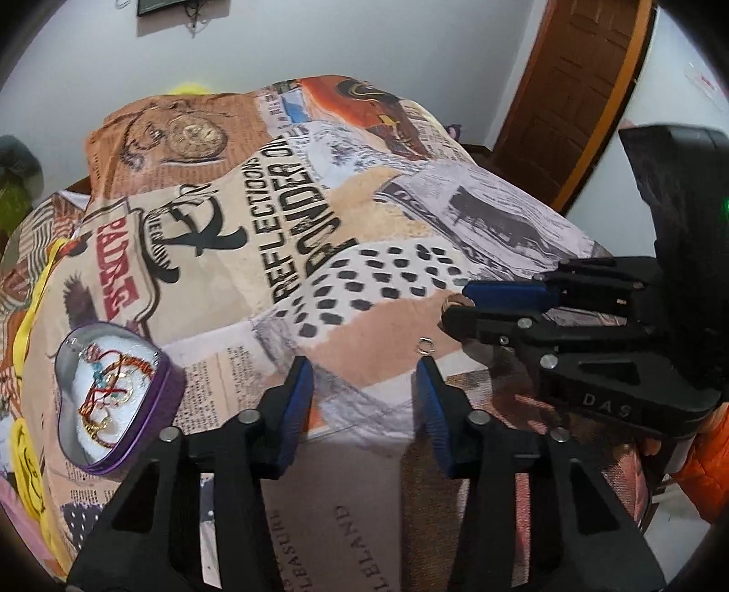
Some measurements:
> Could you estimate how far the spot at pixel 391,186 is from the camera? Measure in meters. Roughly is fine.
approx. 0.23 meters
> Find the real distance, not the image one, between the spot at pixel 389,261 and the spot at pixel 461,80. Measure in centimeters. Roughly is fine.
approx. 190 centimeters
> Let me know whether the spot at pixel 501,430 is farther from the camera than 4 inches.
no
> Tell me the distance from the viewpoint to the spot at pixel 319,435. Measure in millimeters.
approx. 110 millimeters
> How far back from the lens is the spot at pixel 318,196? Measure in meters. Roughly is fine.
approx. 0.25 meters
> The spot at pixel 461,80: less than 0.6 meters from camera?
no
